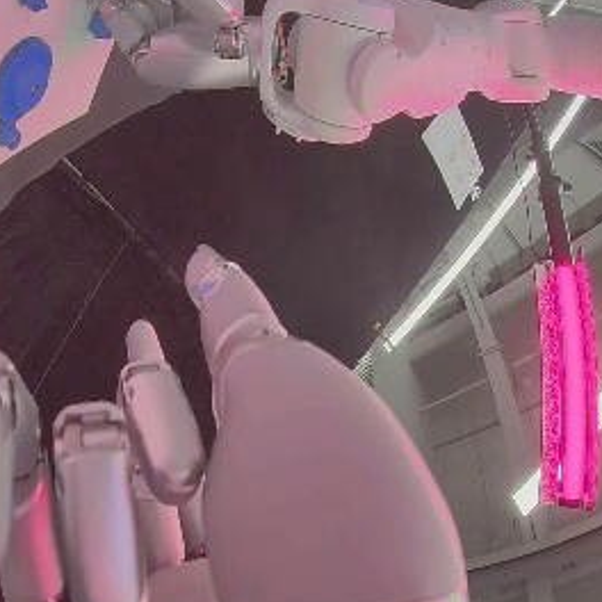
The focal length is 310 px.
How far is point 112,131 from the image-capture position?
803 mm

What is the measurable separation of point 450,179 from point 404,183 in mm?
224

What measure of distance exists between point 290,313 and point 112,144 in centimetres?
77.6

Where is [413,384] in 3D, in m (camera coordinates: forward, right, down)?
(3.086, 1.185, 0.647)

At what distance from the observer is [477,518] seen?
7.461ft

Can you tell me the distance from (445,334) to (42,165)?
334.7 centimetres

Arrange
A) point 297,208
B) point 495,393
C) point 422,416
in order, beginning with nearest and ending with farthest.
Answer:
point 297,208 → point 495,393 → point 422,416

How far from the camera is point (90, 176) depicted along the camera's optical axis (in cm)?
81.6

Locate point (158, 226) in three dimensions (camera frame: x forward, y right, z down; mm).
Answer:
(937, -454, -208)

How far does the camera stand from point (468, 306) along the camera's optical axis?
263.9 centimetres

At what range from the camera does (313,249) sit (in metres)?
1.133

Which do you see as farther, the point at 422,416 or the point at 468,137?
the point at 422,416

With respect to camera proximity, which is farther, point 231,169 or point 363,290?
point 363,290

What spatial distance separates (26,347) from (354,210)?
3.611ft

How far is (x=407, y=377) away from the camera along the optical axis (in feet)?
9.887

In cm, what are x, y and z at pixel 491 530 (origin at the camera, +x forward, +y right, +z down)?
(215.4, 175.4, 147.1)

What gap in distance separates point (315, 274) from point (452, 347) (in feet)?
7.872

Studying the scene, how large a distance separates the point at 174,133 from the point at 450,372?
2914mm

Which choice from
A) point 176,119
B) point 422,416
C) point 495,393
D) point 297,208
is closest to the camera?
point 176,119

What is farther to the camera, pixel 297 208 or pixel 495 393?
pixel 495 393

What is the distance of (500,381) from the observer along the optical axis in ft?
7.116

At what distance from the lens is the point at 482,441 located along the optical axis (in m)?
2.553

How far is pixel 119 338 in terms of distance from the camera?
30.77 inches
